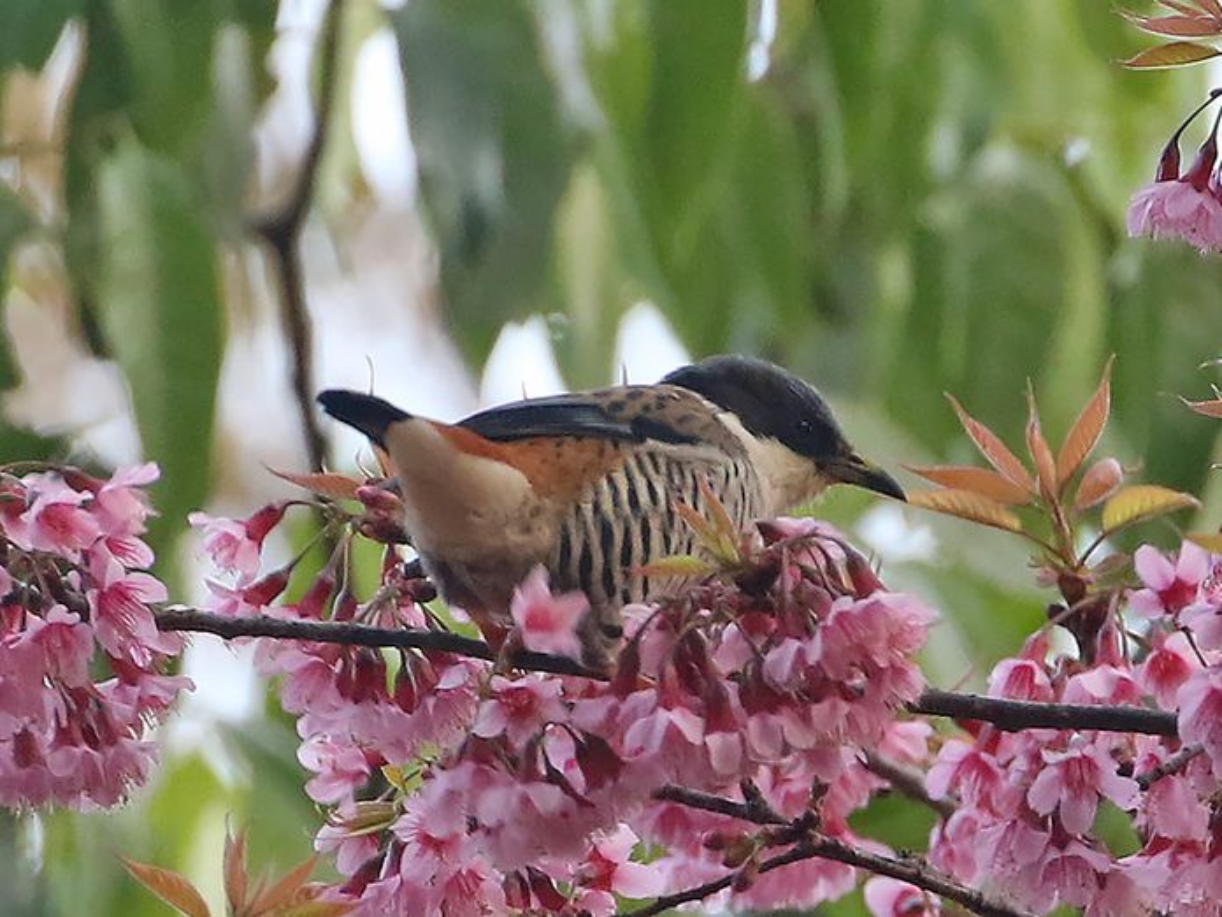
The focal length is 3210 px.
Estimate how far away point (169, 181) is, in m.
1.212
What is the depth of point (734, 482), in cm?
112.2
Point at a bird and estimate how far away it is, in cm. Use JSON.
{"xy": [603, 482], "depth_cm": 105.2}
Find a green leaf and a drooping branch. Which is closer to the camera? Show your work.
Green leaf: at (162, 320), depth: about 119.2 cm
Drooping branch: at (557, 663), depth: about 89.2 cm
Depths: 89.2 < 119.2
Closer: drooping branch
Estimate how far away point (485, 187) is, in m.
1.192
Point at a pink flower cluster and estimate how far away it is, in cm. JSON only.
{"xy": [589, 745], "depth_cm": 85.9}
